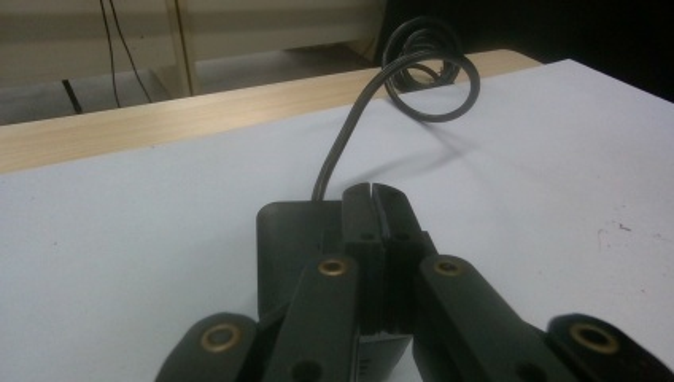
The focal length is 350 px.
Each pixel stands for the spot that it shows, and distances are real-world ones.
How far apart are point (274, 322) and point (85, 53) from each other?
134.1 cm

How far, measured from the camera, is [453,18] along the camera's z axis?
1210mm

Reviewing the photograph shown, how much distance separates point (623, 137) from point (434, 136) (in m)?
0.22

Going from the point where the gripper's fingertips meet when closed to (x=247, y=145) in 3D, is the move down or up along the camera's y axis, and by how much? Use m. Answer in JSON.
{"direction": "up", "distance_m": 0.041}

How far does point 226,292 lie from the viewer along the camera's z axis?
17.6cm

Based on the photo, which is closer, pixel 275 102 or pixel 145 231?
pixel 145 231

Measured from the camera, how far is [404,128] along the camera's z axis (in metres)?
0.32

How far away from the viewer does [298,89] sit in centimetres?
38.4

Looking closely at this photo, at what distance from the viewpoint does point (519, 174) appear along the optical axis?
0.937 feet

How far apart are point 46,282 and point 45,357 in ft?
0.13

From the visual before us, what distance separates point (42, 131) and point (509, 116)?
430mm

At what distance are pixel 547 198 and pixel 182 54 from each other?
1299 mm

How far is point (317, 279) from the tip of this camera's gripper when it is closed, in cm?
4.5

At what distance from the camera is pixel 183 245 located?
0.632 feet

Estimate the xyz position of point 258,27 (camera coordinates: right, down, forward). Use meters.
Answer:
(-0.301, -0.634, 1.338)

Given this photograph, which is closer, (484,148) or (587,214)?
(587,214)

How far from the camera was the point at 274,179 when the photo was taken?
24.1 centimetres

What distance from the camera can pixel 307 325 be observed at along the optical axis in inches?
2.31

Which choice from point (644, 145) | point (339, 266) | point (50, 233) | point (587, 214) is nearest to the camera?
point (339, 266)

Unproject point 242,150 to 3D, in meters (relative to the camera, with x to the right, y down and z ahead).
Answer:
(-0.070, -0.030, 0.259)

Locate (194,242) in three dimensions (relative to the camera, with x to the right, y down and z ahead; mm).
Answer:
(-80, 30, 195)

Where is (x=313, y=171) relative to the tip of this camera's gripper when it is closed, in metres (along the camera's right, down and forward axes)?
(-0.026, -0.021, 0.140)

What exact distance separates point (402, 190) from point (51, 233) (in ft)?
0.71

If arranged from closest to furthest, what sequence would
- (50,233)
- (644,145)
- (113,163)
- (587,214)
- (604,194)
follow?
(50,233), (113,163), (587,214), (604,194), (644,145)

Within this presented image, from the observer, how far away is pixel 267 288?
93 millimetres

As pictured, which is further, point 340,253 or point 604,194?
point 604,194

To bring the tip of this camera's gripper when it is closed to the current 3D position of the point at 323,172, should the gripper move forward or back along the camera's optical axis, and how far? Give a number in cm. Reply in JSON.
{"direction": "forward", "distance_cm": 9.4}
